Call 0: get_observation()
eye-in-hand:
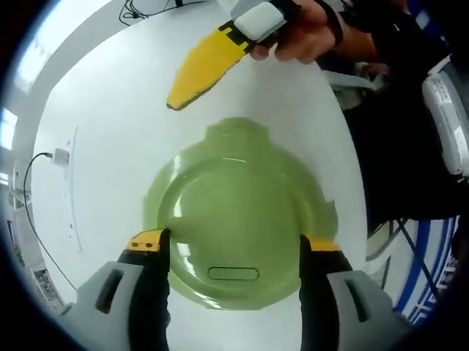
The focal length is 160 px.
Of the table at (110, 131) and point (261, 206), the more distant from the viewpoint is the table at (110, 131).
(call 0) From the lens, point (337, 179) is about 0.202 meters away.
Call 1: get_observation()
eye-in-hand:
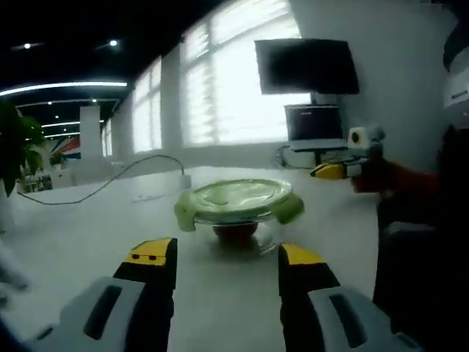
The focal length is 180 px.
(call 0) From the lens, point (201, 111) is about 0.212 meters away.
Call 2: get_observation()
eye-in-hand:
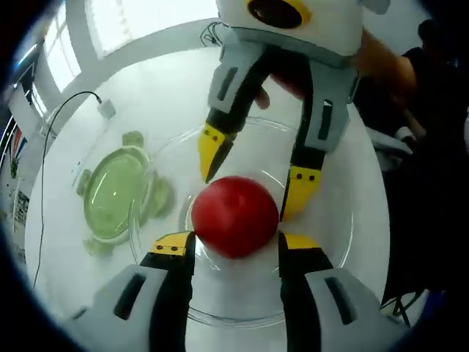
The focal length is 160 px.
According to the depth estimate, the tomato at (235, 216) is 0.099 meters from the camera.
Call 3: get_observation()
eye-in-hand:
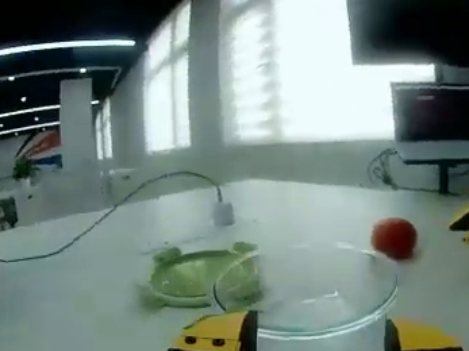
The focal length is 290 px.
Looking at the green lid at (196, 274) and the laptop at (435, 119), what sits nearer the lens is the green lid.
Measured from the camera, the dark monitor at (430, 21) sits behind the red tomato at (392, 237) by 0.363 meters.
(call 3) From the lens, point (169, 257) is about 0.455 meters away.
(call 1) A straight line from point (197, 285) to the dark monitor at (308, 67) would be 1.127 meters long.
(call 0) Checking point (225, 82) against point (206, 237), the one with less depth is point (206, 237).
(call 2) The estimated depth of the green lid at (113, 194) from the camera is 0.173 meters.
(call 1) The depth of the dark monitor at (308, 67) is 0.846 meters.
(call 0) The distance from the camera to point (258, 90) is 0.221 meters.
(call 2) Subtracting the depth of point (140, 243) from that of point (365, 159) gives 0.048 meters.
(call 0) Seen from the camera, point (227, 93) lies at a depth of 0.218 meters.
